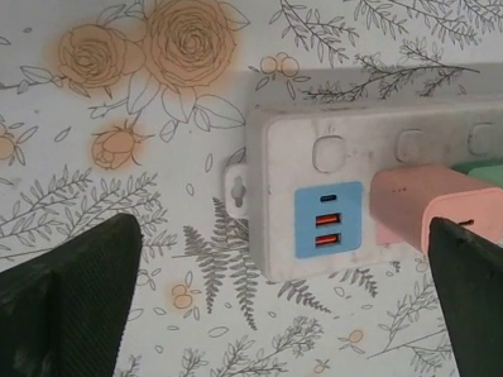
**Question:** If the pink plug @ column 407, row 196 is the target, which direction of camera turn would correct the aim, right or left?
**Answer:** right

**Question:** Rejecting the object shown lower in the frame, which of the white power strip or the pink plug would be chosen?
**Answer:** the white power strip

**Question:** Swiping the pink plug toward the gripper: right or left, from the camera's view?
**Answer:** left

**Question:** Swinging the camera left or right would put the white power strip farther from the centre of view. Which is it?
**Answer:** left

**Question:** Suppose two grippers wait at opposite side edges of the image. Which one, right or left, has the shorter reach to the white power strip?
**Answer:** right

